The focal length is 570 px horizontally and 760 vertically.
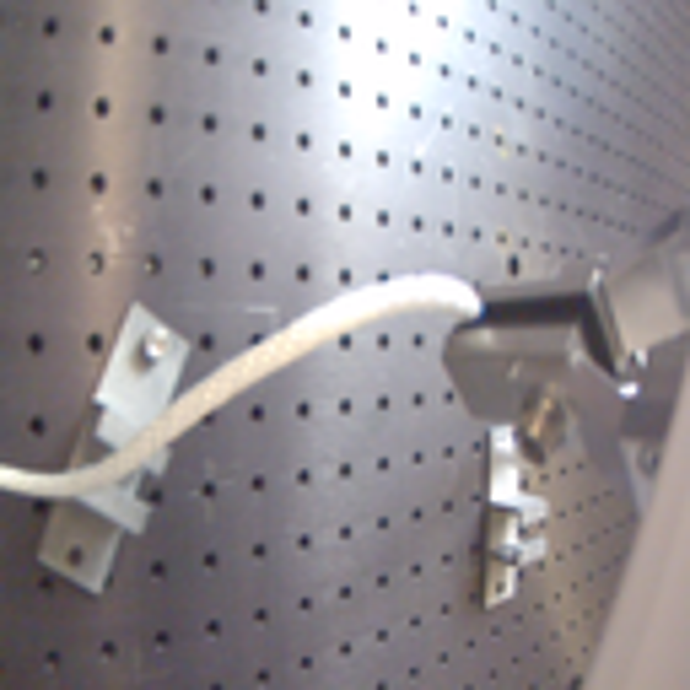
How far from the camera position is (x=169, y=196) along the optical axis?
22.7 centimetres

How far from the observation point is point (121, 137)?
0.701 feet

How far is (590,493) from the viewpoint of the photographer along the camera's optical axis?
42.3 centimetres

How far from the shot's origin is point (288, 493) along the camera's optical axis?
262 millimetres

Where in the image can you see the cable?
[250, 369]

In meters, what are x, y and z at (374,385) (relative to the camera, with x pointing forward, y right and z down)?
(0.292, 0.013, 0.014)

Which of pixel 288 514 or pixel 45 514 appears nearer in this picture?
pixel 45 514

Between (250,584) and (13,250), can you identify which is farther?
(250,584)

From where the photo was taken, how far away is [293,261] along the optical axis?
0.864 ft

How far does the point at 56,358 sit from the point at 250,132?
11.4 centimetres

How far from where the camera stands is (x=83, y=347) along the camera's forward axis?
20.6 centimetres

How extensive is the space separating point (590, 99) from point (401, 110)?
22.2 cm

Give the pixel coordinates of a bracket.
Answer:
(132, 406)

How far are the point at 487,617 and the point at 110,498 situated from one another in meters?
0.257

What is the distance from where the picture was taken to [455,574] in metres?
0.330

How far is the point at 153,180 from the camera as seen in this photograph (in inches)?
8.88

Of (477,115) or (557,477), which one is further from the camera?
(557,477)

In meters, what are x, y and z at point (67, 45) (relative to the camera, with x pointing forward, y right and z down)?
(0.198, -0.115, -0.093)

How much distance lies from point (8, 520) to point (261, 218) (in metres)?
0.146
